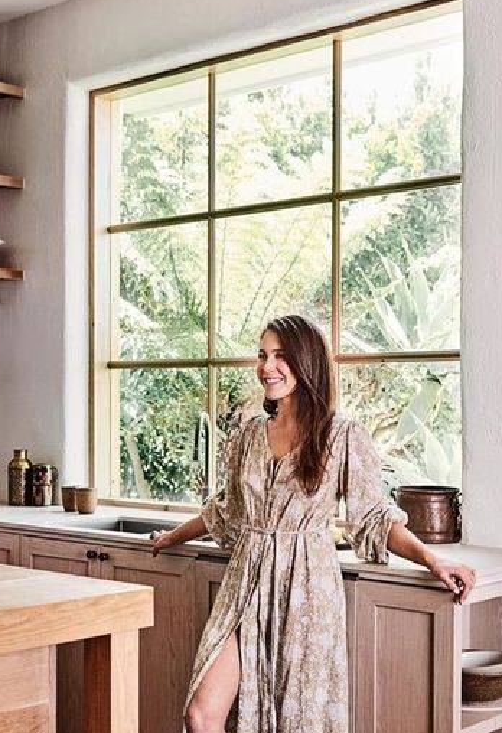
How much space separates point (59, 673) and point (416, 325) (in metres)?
1.81

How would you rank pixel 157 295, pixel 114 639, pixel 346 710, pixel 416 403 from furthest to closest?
pixel 157 295 > pixel 416 403 > pixel 346 710 > pixel 114 639

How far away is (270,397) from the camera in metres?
3.35

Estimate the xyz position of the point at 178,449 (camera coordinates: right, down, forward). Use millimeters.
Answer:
(-290, 330, 4694)

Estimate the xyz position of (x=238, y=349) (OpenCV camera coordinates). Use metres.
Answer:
(-0.05, -0.06, 4.48)

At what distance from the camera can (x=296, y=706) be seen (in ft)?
10.5

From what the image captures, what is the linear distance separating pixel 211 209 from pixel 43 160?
96 cm

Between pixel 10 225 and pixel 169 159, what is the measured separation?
0.90 m

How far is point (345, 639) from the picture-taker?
3.27m

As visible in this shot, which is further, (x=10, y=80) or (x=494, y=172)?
(x=10, y=80)

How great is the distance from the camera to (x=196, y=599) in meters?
3.72

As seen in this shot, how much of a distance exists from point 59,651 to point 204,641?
3.90 ft

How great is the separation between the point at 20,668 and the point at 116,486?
2.46 meters

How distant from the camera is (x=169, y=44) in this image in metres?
4.62

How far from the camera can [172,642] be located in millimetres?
3791

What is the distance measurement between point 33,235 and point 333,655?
2623mm

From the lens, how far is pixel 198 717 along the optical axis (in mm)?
3208

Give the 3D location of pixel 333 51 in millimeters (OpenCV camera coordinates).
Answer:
(292, -1113, 4214)

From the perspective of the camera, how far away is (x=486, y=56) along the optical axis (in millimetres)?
3718

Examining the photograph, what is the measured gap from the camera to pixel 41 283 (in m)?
5.10

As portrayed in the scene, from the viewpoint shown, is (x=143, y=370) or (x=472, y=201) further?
(x=143, y=370)

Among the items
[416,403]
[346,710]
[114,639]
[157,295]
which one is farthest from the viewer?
[157,295]

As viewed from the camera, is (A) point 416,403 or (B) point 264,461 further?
(A) point 416,403
